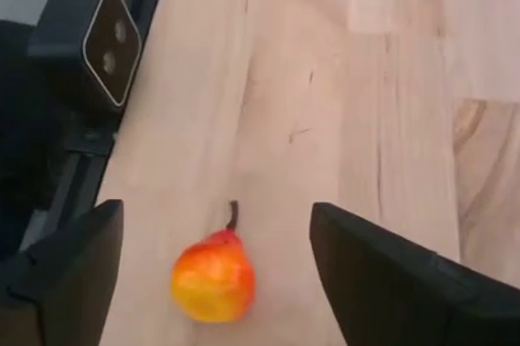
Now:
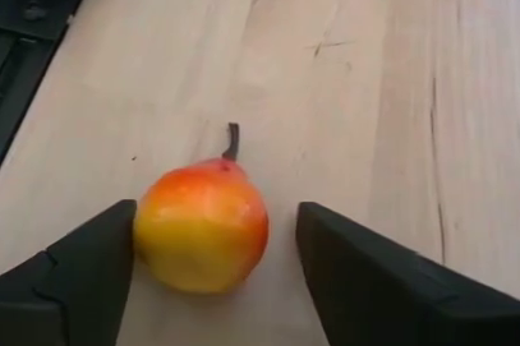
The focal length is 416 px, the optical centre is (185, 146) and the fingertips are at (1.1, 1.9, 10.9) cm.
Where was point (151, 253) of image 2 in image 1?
[182, 301]
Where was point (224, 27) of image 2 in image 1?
[222, 128]
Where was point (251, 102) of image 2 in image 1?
[245, 183]
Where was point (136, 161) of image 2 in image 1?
[170, 236]
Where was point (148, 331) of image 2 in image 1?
out of view
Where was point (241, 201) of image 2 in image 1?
[237, 265]
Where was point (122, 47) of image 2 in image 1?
[152, 153]
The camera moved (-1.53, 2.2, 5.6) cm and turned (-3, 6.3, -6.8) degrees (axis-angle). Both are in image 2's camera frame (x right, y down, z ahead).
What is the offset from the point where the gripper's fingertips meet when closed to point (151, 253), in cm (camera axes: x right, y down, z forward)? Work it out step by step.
Match in image 1: (182, 301)
Lens distortion: small
Corrected for the turn = (182, 301) rotated by (3, -6.3, 6.8) degrees = (120, 274)
Shift in x = 120 - 151 = -31 px
Pixels from centre = 120 - 185 = -65 px
Depth = (focal length * move right - pixels from centre * move ahead) / shift = (416 * (-1.53) - (-65) * 5.6) / (-31) = (-636.48 - (-364)) / (-31) = -272.48 / (-31) = 8.8 cm
Right of the camera = (x - centre x) * depth / focal length = (151 - 185) * 8.8 / 416 = -0.7 cm
Down from the camera = (y - centre y) * depth / focal length = (253 - 146) * 8.8 / 416 = 2.3 cm
Offset = (right, down, depth) - fingertips = (-0.7, 2.3, 8.8) - (1.1, 1.9, 10.9) = (-1.8, 0.4, -2.1) cm
Between the fingers? yes
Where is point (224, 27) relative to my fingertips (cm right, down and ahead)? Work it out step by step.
Match in image 1: (222, 128)
Lens distortion: small
Corrected for the turn = (222, 128) rotated by (3, -6.3, 6.8) degrees = (179, 108)
Shift in y = 108 - 27 = 81 px
Pixels from centre = 108 - 146 = -38 px
Depth = (focal length * move down - pixels from centre * move ahead) / shift = (416 * 2.2 - (-38) * 5.6) / 81 = (915.2 - (-212.8)) / 81 = 1128 / 81 = 13.9 cm
Right of the camera = (x - centre x) * depth / focal length = (224 - 185) * 13.9 / 416 = 1.3 cm
Down from the camera = (y - centre y) * depth / focal length = (27 - 146) * 13.9 / 416 = -4.0 cm
Offset = (right, down, depth) - fingertips = (1.3, -4.0, 13.9) - (1.1, 1.9, 10.9) = (0.2, -5.9, 3.0) cm
Between the fingers? no
